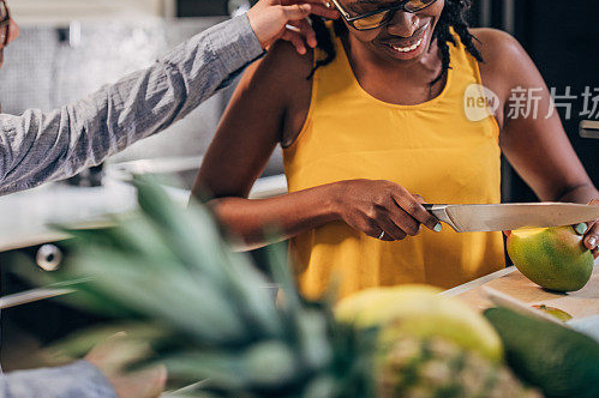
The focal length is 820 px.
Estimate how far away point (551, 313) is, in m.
0.91
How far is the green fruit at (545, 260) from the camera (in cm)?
103.7
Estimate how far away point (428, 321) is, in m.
0.61
